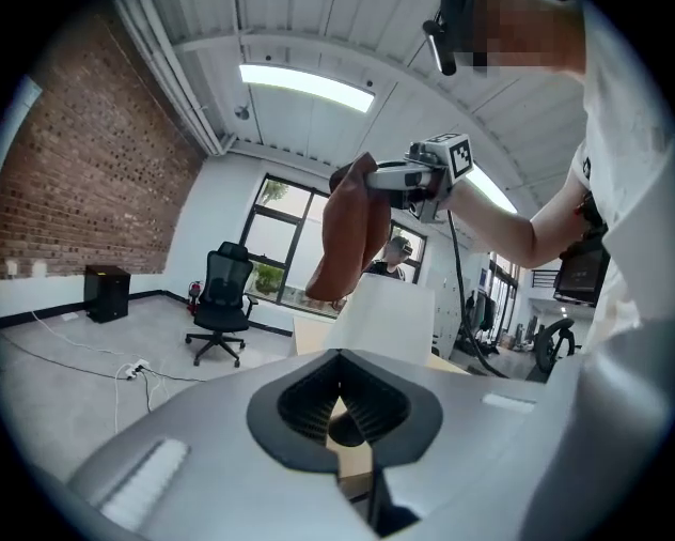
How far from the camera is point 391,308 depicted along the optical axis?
0.782 ft

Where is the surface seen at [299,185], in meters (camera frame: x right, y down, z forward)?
(-0.695, -1.564, 2.715)

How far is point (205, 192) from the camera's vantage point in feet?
6.821

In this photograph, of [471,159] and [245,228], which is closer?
[471,159]

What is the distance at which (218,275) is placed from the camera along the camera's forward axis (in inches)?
58.94

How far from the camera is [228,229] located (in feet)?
7.304

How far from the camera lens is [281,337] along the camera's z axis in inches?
91.99

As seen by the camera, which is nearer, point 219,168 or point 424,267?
point 219,168

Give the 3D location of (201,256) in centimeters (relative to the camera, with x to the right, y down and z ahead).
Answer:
(-217.0, -23.0, 211.0)

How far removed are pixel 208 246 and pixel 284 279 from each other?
1366 millimetres

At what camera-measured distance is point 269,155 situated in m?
2.202

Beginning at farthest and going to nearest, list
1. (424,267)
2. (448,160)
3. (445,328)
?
(424,267), (445,328), (448,160)

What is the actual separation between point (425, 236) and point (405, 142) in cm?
225.8

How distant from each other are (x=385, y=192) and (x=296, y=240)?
8.615 feet

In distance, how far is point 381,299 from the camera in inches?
9.64

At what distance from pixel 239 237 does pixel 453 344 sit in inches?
177.25

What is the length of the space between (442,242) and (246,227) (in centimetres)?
392.3

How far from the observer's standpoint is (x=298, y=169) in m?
2.450

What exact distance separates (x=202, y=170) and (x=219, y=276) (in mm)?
2170

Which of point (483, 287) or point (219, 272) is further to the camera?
point (483, 287)

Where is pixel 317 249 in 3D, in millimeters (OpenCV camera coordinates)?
(-351, -371, 2826)

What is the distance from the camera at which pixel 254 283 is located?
102.91 inches

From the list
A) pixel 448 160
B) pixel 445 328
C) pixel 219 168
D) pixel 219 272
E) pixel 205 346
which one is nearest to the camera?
pixel 448 160
